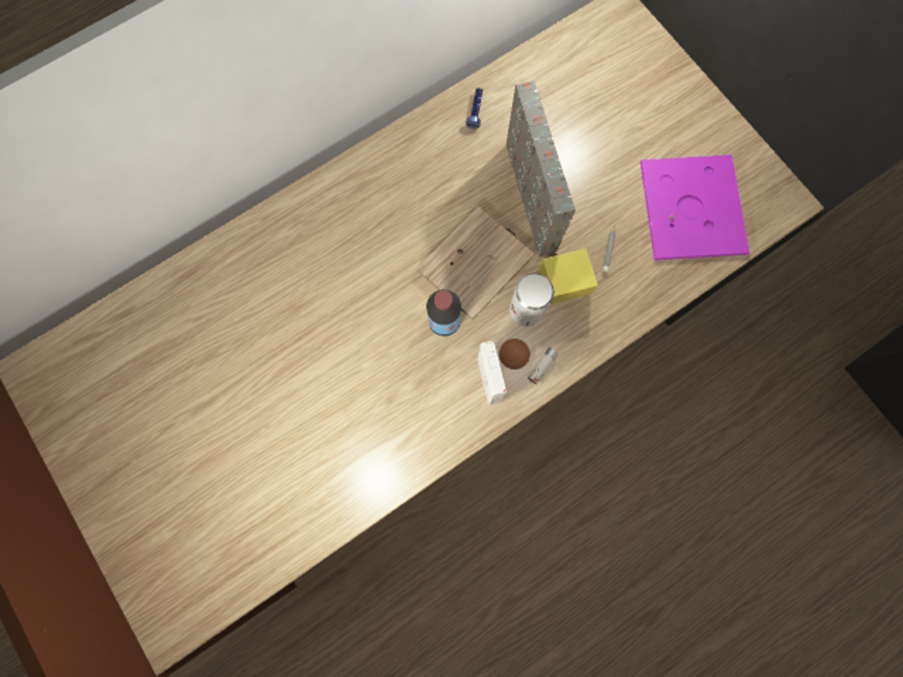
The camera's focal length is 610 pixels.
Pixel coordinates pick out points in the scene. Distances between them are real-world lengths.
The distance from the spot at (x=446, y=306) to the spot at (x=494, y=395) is 0.166 meters.
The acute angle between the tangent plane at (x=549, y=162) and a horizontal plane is 1 degree.
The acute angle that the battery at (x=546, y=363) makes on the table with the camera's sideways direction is 54 degrees.
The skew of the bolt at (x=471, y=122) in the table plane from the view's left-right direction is 80 degrees.
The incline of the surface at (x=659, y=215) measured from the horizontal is 0 degrees.
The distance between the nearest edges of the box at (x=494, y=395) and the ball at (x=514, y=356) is 0.016 meters.
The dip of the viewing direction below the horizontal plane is 77 degrees.
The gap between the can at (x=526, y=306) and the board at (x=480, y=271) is 0.028 meters.
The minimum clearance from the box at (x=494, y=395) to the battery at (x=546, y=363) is 0.060 meters.
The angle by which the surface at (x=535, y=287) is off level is 0 degrees.
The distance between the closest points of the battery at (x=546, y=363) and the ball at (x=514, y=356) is 0.018 meters.
